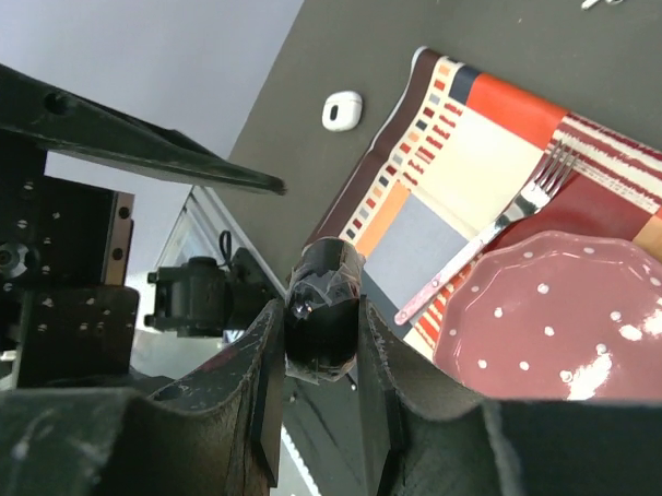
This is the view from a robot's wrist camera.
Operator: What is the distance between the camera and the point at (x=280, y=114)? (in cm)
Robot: 62.2
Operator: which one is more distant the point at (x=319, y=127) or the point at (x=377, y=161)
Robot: point at (x=319, y=127)
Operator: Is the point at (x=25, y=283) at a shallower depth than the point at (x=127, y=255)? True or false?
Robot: True
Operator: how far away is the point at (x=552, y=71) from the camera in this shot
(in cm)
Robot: 35.6
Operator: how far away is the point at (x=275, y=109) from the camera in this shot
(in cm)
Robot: 63.2
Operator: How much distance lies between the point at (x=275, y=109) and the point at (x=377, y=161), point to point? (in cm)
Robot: 23.2
